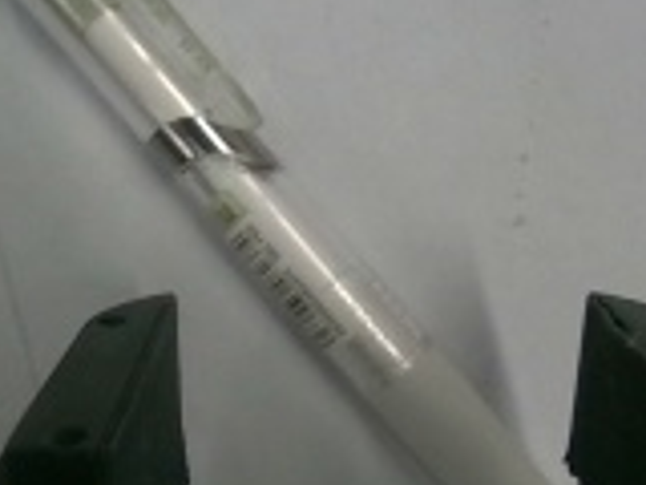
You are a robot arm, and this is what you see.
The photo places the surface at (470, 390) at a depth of 12.0cm.
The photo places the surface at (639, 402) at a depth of 8.3cm.
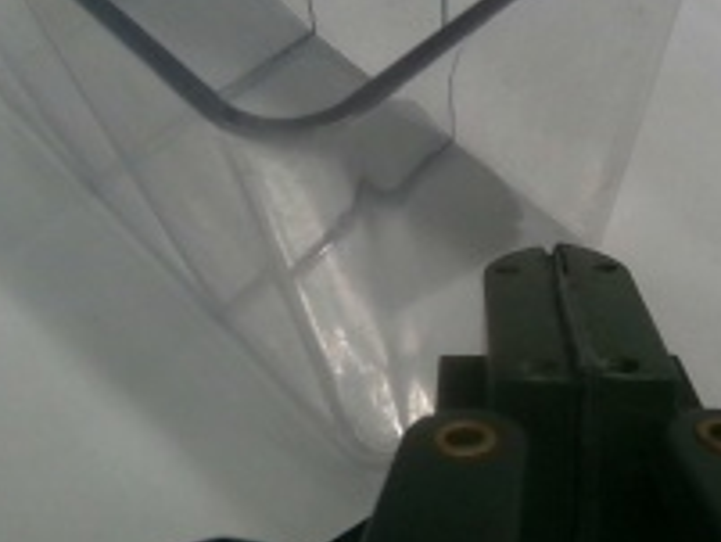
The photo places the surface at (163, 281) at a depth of 15.2cm.
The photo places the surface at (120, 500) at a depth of 13.3cm.
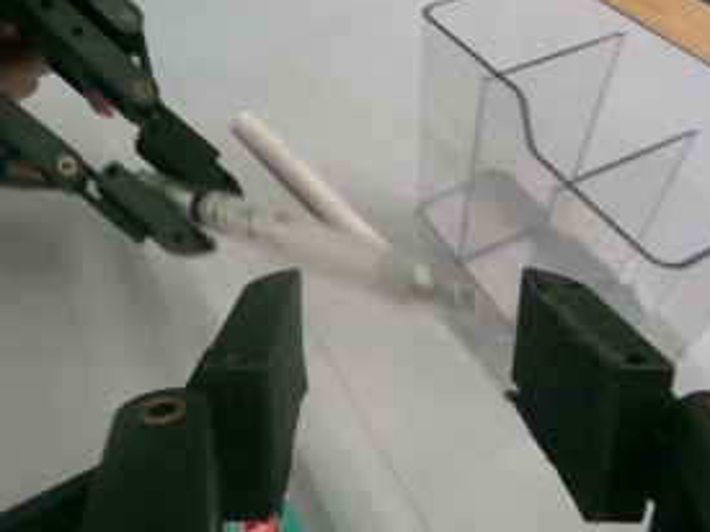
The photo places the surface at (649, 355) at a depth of 7.1cm.
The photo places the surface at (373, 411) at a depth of 21.5cm.
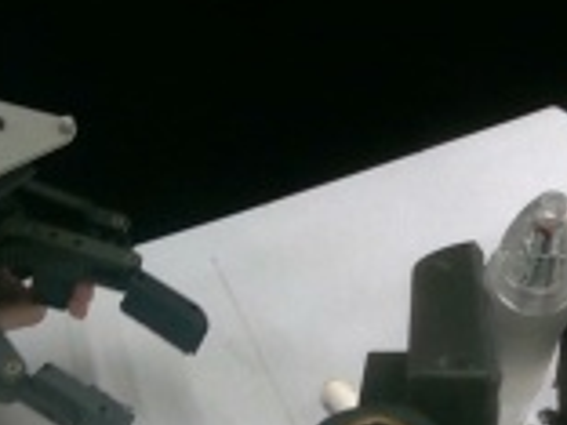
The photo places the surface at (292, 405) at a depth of 38.9cm.
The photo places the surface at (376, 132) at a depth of 119.7cm.
